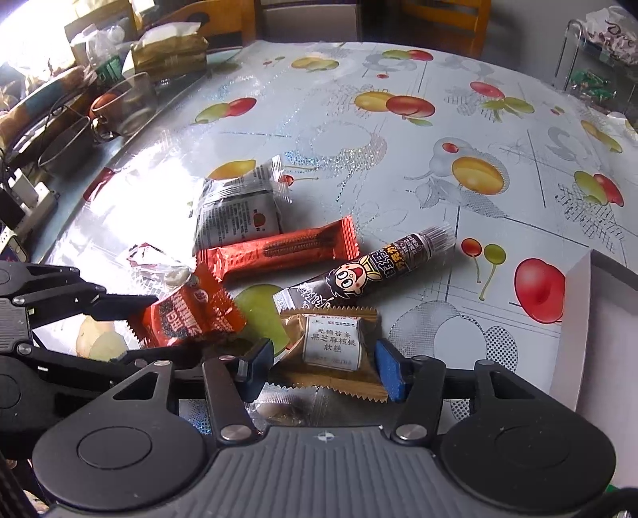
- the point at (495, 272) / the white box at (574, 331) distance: 7.7 cm.
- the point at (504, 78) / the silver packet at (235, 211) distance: 49.8 cm.
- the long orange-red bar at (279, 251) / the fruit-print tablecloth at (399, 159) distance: 14.9 cm.
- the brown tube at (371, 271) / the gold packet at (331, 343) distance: 7.0 cm.
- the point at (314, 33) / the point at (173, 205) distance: 102.0 cm.
